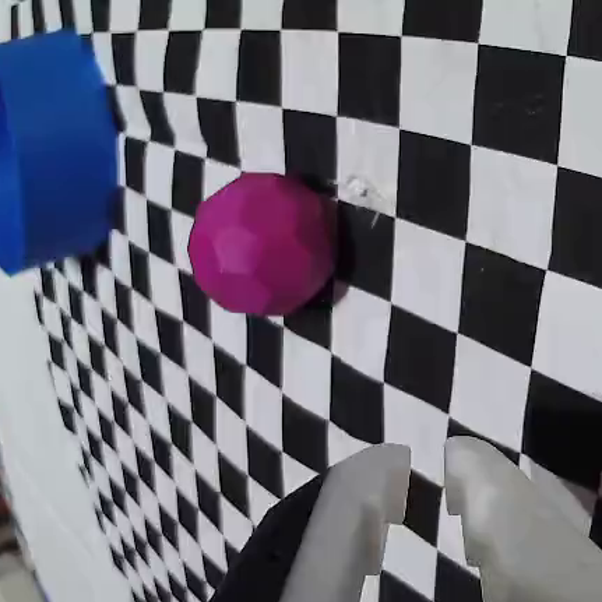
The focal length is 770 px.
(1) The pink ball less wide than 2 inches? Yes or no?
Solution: yes
